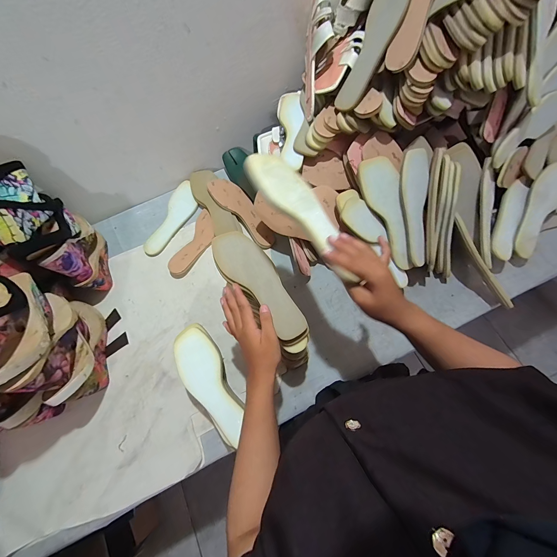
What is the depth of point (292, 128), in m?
0.608
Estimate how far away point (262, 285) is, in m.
0.465
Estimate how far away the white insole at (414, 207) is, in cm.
56.2
